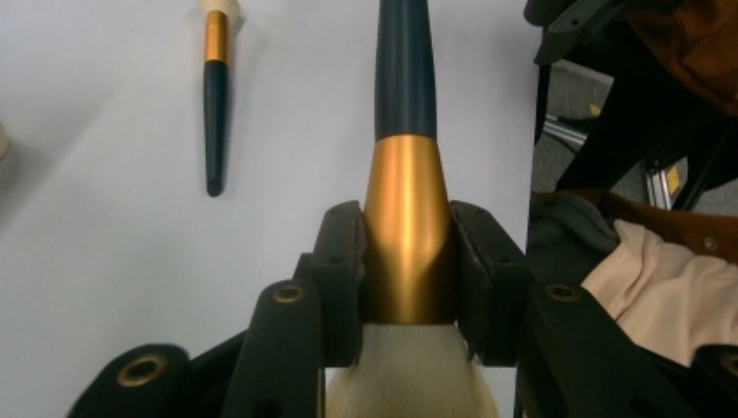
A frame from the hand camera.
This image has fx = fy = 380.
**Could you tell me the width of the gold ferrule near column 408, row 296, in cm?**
1.9 cm

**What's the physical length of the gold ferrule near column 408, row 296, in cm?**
4.1 cm

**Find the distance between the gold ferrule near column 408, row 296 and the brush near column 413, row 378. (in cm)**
1.6 cm

